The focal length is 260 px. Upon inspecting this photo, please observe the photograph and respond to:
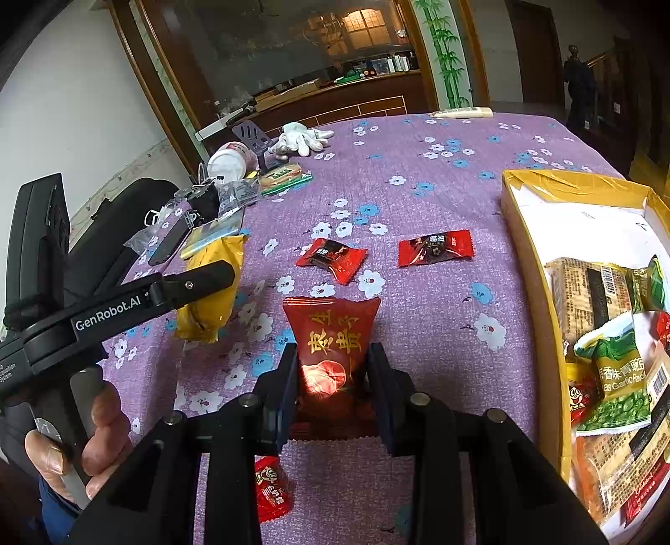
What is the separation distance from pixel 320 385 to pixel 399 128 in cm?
49.2

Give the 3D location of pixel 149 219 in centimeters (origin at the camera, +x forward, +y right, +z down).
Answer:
(108.6, -97.9, -33.4)

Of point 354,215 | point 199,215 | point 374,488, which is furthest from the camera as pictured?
point 199,215

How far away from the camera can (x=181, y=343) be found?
0.228 meters

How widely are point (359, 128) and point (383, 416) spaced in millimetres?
552

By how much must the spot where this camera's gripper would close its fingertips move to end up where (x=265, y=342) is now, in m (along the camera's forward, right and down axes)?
(0.066, -0.055, 0.011)

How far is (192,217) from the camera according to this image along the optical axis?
1.306 feet

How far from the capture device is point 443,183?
0.277m

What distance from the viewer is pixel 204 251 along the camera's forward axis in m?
0.167

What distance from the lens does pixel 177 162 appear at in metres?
1.453

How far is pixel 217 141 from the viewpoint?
3.869 ft

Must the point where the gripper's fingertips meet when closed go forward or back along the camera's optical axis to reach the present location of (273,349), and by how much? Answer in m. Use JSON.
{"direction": "forward", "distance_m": 0.062}

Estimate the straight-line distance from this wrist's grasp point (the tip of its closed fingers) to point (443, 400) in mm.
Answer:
71

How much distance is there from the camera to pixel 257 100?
3.746 feet

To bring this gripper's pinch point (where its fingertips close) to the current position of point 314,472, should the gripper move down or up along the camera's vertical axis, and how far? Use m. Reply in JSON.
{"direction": "down", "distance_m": 0.075}

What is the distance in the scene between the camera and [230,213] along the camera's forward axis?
0.371 m

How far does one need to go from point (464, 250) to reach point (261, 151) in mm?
403

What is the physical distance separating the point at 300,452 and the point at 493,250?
0.212m

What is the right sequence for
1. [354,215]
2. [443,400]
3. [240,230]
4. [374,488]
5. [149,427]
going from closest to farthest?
[374,488] < [443,400] < [149,427] < [354,215] < [240,230]

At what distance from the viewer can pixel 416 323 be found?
17.1 centimetres

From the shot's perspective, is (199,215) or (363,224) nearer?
(363,224)

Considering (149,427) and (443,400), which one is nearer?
(443,400)

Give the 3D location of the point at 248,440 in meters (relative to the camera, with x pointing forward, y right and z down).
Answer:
(0.063, -0.025, 0.046)

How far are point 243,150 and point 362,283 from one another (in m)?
0.479

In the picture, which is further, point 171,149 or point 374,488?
point 171,149

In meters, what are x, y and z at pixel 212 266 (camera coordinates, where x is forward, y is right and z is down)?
(0.153, -0.079, -0.011)

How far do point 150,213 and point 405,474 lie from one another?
4.916 ft
